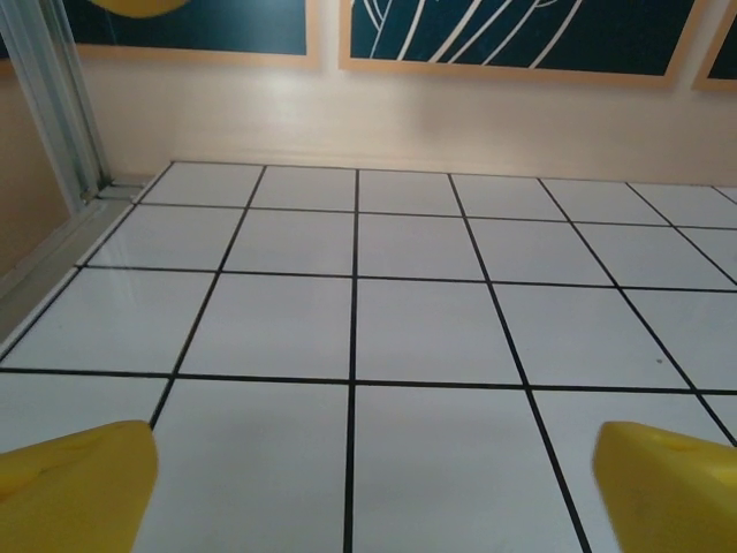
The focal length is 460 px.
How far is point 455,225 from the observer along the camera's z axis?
40.8 centimetres

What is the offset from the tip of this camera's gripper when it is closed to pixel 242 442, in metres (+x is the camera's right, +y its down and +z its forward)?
(-0.062, 0.045, 0.127)

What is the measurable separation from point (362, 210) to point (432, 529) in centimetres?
28.8

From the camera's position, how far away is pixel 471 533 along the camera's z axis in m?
0.191

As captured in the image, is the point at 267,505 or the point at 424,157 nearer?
the point at 267,505

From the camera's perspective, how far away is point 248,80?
0.445m

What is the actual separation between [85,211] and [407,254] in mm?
310

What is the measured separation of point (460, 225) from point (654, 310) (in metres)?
0.165

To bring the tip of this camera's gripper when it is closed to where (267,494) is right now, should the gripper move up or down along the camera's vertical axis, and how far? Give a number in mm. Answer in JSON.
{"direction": "down", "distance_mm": 61}

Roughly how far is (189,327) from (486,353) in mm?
185

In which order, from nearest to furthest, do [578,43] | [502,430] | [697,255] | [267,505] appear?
1. [267,505]
2. [502,430]
3. [697,255]
4. [578,43]

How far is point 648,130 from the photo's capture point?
1.552ft

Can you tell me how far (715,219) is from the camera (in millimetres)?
444

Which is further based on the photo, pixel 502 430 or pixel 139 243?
pixel 139 243

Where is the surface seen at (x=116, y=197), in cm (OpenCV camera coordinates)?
(-24.9, -8.1, 45.2)

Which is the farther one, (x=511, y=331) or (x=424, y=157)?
(x=424, y=157)

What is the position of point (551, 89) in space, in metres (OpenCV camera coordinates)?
(0.183, -0.189, 0.449)

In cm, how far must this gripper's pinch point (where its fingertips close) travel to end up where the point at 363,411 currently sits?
15.0

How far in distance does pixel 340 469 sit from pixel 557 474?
104 mm

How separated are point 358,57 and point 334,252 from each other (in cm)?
20.5

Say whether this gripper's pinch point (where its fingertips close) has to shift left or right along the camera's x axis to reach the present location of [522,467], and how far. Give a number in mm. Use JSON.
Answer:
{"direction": "right", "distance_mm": 73}

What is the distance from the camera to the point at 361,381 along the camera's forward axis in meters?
0.256

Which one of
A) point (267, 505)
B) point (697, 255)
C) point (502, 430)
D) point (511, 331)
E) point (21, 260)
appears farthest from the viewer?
point (697, 255)

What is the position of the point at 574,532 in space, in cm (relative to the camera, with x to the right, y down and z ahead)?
(8.9, 10.9, 19.3)

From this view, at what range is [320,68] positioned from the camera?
43.9cm

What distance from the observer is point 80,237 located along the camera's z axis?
0.387 metres

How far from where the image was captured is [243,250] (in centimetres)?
35.8
